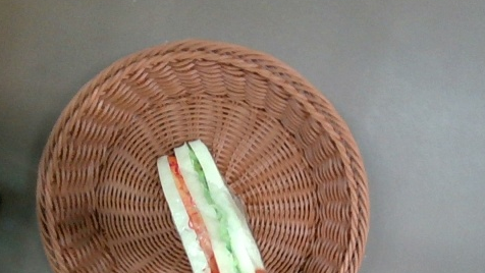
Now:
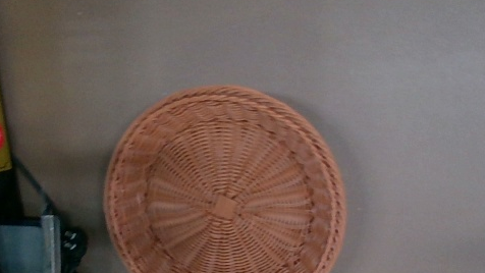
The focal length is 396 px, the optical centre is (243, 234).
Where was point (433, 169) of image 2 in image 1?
[461, 234]
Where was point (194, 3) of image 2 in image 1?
out of view
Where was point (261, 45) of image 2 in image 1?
[310, 21]
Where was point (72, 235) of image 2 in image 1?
out of view
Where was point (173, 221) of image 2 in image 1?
[130, 212]
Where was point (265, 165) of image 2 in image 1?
[272, 173]
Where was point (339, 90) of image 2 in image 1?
[387, 108]
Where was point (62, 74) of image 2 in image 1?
out of view
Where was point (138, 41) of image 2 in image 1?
out of view
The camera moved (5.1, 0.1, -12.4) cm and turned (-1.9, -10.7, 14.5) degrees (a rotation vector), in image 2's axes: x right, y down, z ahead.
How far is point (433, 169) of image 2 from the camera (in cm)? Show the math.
In image 1: (461, 234)
Lens distortion: small
Corrected for the turn = (461, 234) rotated by (1.9, 10.7, -14.5) degrees = (560, 148)
Disparity in x = 560 − 433 = 127 px
Pixels from centre = 560 − 243 = 317 px
Depth = (focal length × move right − pixels from centre × move ahead) / disparity = (396 × 5.1 − 317 × (-12.4)) / 127 = (2019.6 − (-3930.8)) / 127 = 5950.4 / 127 = 46.9 cm
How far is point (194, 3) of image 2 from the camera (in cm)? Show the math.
In image 1: out of view, so can't triangulate
Estimated depth ≈ 45.2 cm
